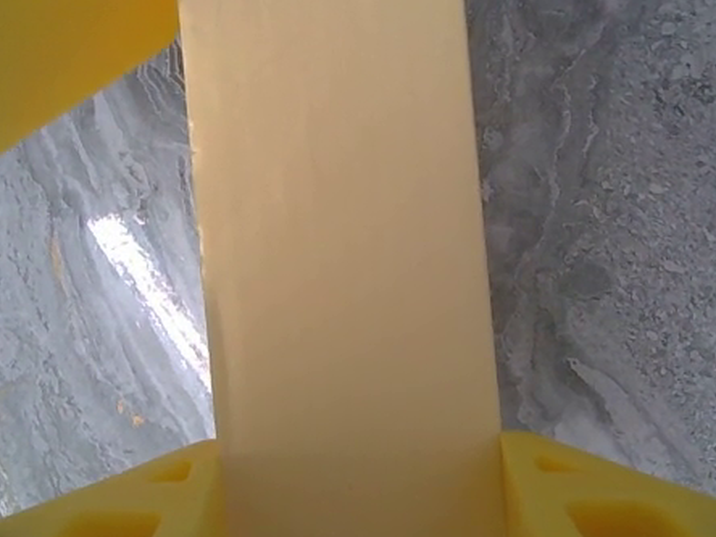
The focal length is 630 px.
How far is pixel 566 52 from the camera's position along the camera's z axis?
182 mm

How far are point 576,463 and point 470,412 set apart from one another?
15mm

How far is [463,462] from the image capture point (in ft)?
0.29

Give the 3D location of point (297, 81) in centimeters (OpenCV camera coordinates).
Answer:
(-0.8, -2.6, 8.4)

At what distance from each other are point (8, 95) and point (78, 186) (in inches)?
5.77

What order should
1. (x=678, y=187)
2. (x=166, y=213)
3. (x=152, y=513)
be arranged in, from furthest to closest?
(x=166, y=213), (x=678, y=187), (x=152, y=513)

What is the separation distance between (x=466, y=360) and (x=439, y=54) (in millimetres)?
43

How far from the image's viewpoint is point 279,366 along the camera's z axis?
8.6 cm

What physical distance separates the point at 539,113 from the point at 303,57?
0.390 ft

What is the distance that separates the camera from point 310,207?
0.281ft

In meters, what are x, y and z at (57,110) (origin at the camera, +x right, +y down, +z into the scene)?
(-0.045, -0.024, 0.092)

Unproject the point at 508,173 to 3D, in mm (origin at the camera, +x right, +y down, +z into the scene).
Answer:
(45, -29, 188)

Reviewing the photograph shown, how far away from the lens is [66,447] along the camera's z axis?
22.8 cm

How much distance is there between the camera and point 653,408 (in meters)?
0.18

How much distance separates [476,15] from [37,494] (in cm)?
22.5

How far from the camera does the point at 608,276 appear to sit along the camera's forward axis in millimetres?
184

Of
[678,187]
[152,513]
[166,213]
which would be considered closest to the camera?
[152,513]

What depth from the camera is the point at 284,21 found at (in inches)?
3.30

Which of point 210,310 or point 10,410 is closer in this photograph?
point 210,310

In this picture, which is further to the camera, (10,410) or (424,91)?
(10,410)

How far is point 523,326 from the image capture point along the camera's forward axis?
0.19m

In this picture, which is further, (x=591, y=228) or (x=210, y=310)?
(x=591, y=228)

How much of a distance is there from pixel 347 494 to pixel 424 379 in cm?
1.9
